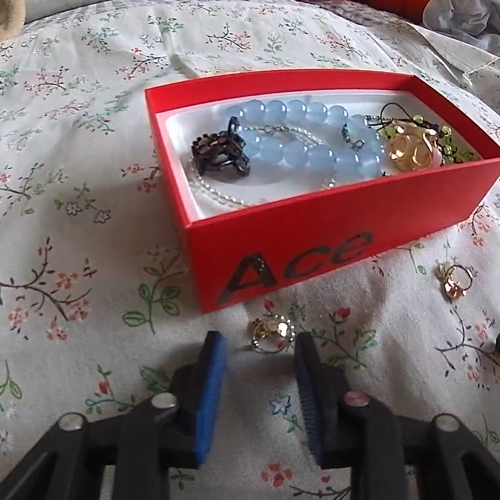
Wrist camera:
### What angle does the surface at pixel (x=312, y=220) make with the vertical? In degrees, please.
1

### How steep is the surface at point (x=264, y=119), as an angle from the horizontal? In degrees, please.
37

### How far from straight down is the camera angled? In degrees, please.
35

